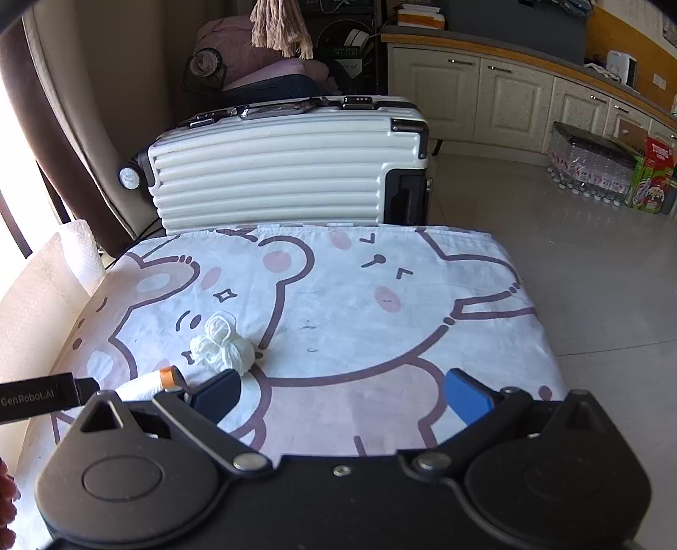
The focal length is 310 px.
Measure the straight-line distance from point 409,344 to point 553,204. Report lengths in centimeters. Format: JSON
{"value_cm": 98.1}
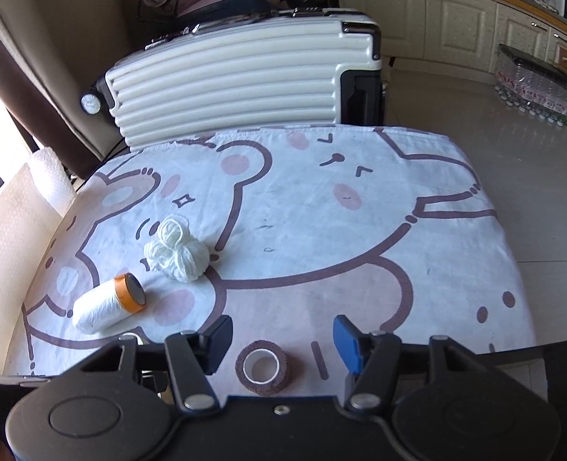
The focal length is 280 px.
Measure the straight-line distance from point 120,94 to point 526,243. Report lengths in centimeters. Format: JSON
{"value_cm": 84.7}
